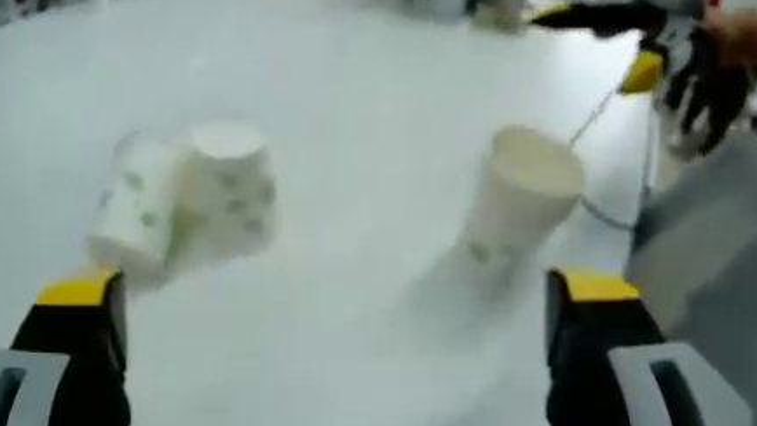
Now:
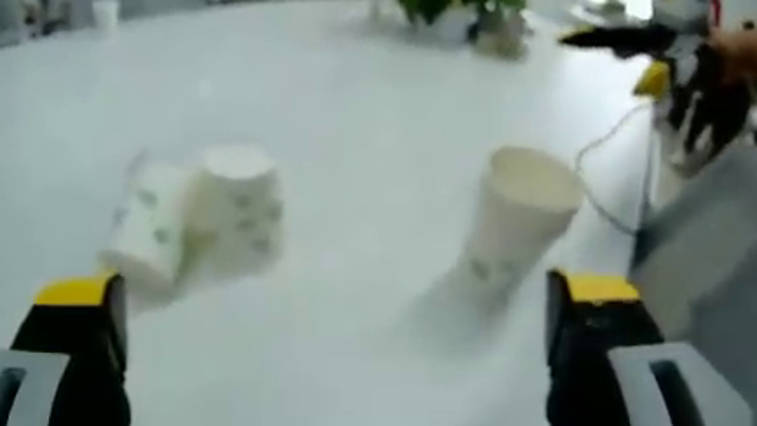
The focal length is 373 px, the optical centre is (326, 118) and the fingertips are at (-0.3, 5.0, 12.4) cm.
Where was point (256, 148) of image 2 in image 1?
[247, 125]
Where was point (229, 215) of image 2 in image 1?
[219, 196]
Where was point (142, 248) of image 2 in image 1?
[128, 233]
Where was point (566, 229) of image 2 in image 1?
[567, 216]
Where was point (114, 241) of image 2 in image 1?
[100, 226]
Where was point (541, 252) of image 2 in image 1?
[542, 237]
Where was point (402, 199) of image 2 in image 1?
[399, 178]
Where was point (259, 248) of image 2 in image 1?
[251, 229]
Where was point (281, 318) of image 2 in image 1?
[274, 302]
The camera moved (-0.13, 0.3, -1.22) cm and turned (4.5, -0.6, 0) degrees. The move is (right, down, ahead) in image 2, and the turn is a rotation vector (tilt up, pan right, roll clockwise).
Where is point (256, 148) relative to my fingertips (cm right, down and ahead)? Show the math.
In image 1: (247, 125)
Lens distortion: small
With the camera's turn undone = (247, 125) rotated by (-4.5, 0.6, 0) degrees = (251, 154)
Disparity in y = 154 - 148 = 6 px, too small to triangulate
Estimated depth ≈ 26.7 cm
Right of the camera = (x - centre x) · depth / focal length = (256 - 326) · 26.7 / 373 = -5.0 cm
Down from the camera = (y - centre y) · depth / focal length = (148 - 118) · 26.7 / 373 = 2.1 cm
From the fingertips = (right, down, depth) - fingertips = (-5.0, 2.1, 26.7) - (-0.3, 5.0, 12.4) = (-4.7, -2.9, 14.3) cm
Between the fingers? no
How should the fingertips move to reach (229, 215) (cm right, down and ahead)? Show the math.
In image 1: (219, 196)
Lens distortion: too large to triangulate
Estimated depth ≈ 23.9 cm
Right of the camera ≈ -6.6 cm
Down from the camera ≈ 6.5 cm
From the fingertips = (right, down, depth) - fingertips = (-6.6, 6.5, 23.9) - (-0.3, 5.0, 12.4) = (-6.3, 1.5, 11.5) cm
Between the fingers? no
